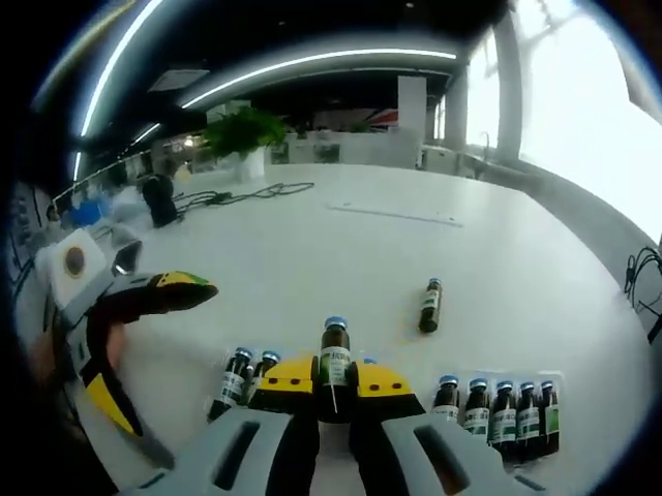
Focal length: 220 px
* **point-to-point distance the point at (x=401, y=277)–the point at (x=366, y=306) (millimetres):** 66
* **estimated depth of the point at (x=366, y=306) (millimetres):** 216
* **viewer distance to the point at (x=461, y=332) (millimetres):** 178
* **camera-nearest of the point at (x=435, y=229) and the point at (x=216, y=255):** point at (x=216, y=255)
